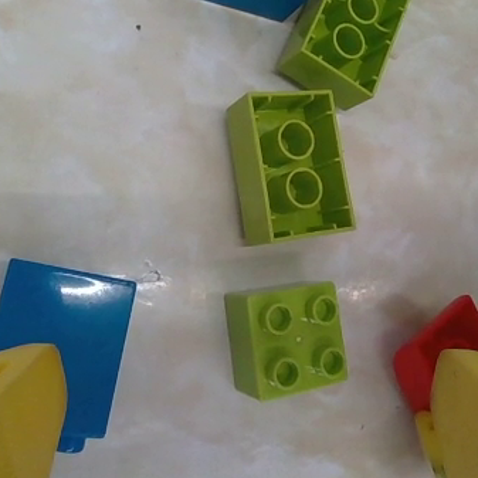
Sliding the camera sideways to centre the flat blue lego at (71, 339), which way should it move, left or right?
left
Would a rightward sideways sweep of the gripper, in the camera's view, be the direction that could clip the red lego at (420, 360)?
yes
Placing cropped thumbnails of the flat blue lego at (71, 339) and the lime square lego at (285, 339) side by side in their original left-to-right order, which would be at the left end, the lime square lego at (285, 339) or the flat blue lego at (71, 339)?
the flat blue lego
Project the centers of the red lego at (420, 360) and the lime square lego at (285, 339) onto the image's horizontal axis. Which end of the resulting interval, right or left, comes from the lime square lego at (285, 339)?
left
